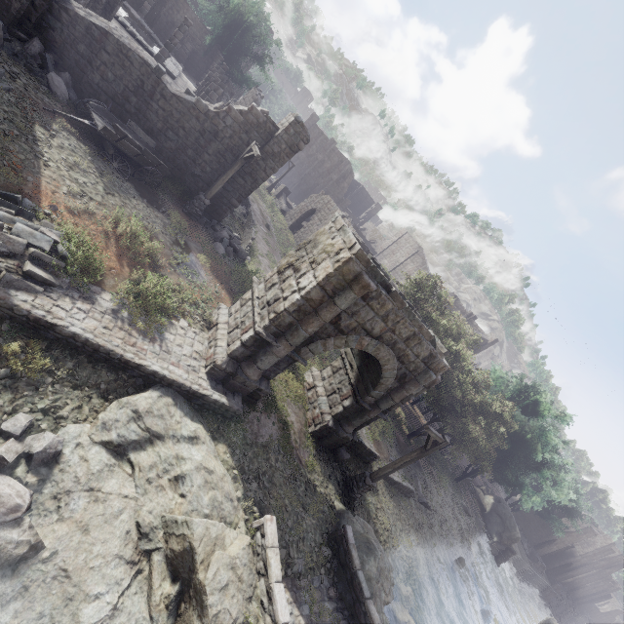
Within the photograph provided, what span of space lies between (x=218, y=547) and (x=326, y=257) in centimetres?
760

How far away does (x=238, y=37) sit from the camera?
36.3 meters

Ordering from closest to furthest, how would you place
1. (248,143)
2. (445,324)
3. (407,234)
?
1. (248,143)
2. (445,324)
3. (407,234)

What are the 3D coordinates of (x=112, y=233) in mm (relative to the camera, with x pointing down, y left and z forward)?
(-2447, 6216, 9727)

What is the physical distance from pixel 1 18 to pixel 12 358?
12.6 meters

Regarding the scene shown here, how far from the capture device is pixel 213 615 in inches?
234

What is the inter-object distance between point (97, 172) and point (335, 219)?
853cm

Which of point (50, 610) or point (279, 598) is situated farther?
point (279, 598)

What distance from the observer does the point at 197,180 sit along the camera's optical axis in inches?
647

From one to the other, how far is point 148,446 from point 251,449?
3449 millimetres

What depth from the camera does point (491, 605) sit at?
25.2m

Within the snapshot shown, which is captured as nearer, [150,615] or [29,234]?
[150,615]

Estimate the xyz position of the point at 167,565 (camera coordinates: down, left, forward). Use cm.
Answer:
(527, 302, 650)

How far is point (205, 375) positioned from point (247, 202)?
61.1 feet

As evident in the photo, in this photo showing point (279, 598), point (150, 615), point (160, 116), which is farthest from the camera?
point (160, 116)

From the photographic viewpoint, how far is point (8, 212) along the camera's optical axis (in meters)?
7.17

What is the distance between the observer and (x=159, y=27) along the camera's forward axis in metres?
32.8

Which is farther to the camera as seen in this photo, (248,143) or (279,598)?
(248,143)

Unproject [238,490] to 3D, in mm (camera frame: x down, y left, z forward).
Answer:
(4977, 2048, 8680)

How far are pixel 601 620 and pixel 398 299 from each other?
390ft

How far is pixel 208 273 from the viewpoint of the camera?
13039 mm

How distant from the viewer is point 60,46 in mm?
12031

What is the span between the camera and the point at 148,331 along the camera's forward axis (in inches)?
352
